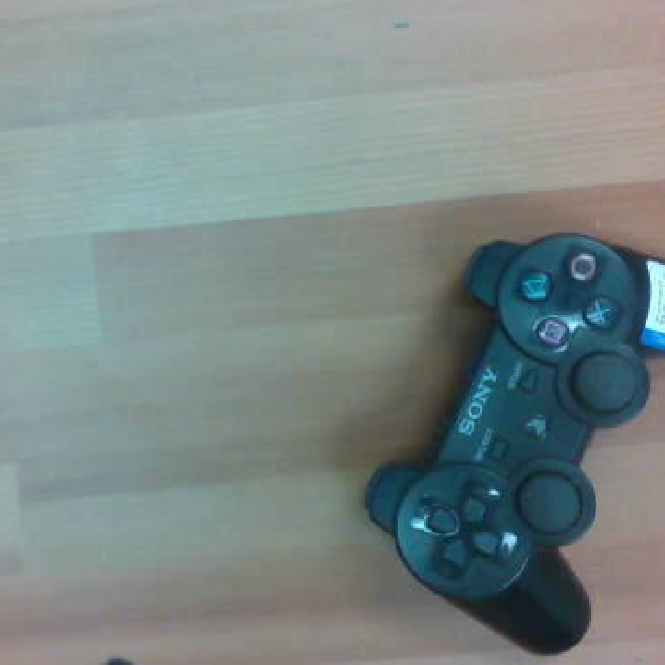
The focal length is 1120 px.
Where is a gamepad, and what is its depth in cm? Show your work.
Pixel: (480, 517)
Edges: (457, 604), (616, 249)
Span in pixels = √((616 - 457)² + (604 - 249)²) = 389 px
Real span ≈ 13.1 cm
Distance = focal length × real span / span in pixels = 1120 × 13.1 / 389 = 37.7 cm
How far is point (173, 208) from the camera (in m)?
0.430
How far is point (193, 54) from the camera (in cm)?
43.0
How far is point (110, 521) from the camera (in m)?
0.429
